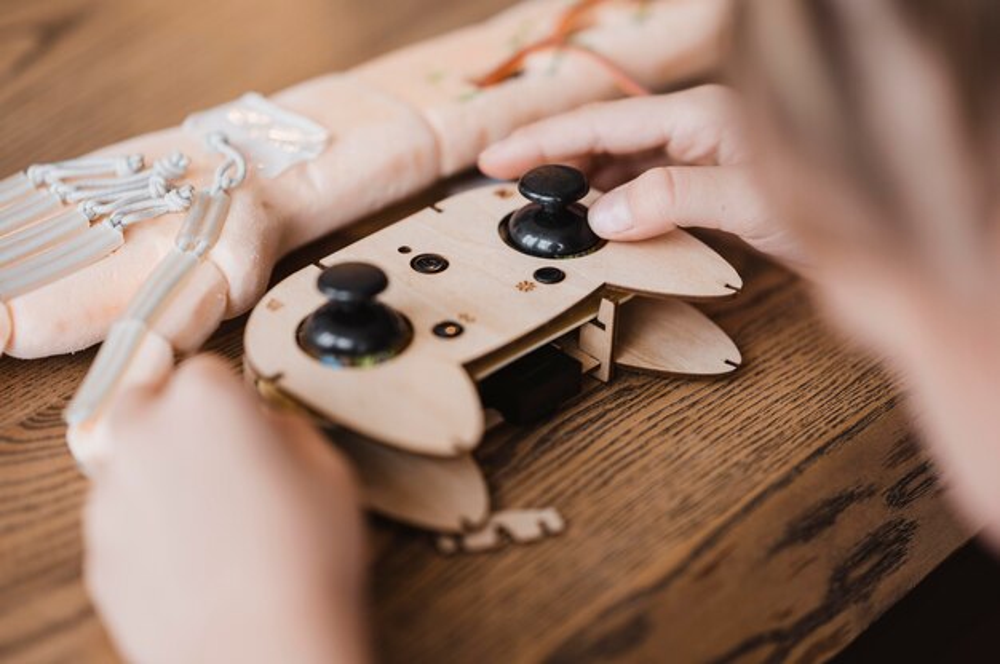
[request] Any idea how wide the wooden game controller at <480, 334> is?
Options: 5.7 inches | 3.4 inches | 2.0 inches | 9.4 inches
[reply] 5.7 inches
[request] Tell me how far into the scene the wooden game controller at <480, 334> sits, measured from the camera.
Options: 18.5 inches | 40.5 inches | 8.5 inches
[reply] 18.5 inches
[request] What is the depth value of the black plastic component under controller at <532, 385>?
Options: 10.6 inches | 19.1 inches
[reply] 19.1 inches
